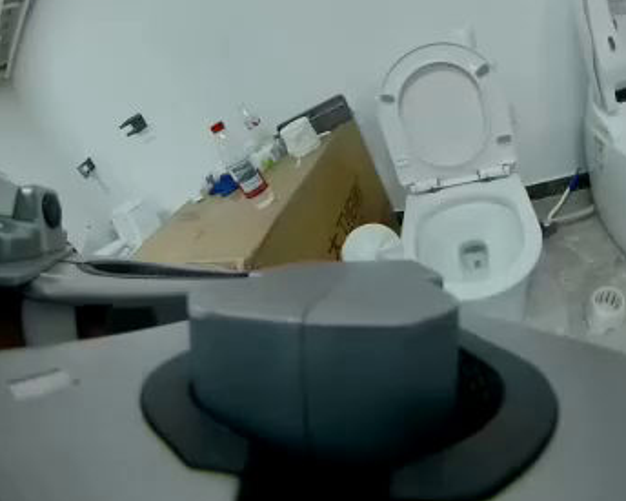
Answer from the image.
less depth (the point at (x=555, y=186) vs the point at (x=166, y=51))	The point at (x=555, y=186).
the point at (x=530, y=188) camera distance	94.5 cm.
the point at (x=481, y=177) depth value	68.0 cm.
